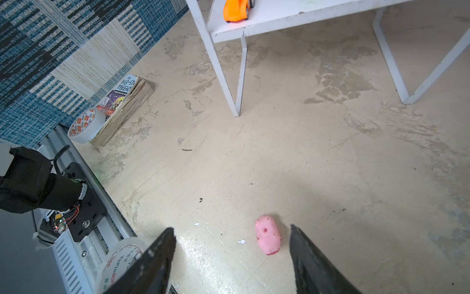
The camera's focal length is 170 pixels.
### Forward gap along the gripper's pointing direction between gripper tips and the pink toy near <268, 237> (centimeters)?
around 8 cm

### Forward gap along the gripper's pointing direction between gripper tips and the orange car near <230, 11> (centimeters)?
around 18 cm

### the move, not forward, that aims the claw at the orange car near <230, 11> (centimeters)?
0 cm right and 13 cm up

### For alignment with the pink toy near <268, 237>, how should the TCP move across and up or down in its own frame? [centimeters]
5 cm right and 11 cm down

